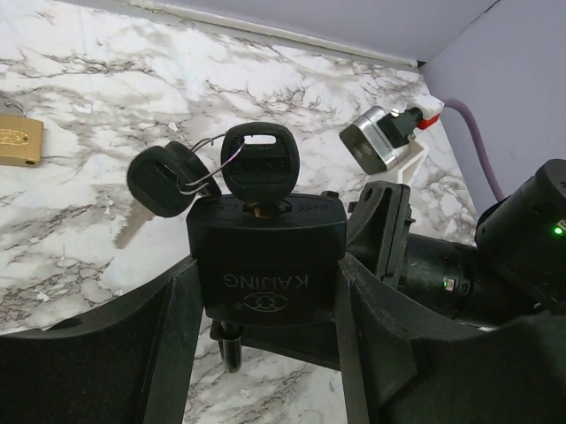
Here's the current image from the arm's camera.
Query: Tapping the silver blade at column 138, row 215 on its left edge sends it which way, toward the centre or away from the centre of the image?
Result: toward the centre
Query: Which side of the black padlock at column 266, row 268, right or left in the camera view, faces away from the silver blade?
Result: right
Query: If you spun the picture half a turn, which of the black padlock at column 266, row 268 or the key at column 262, row 176 would sit higher in the frame?
Result: the black padlock
Query: Which side, right or left, should the arm veer to deliberately nudge the brass padlock at column 20, row 132?
Result: left
Query: A person stands opposite the camera, facing it. Is 'reach right from the key at column 262, row 176' the right advice for getting the brass padlock at column 20, row 132?
Result: yes
Query: If the black padlock at column 266, row 268 and the silver blade swapped places, would the black padlock at column 266, row 268 look bigger to the camera afterward?
Result: no
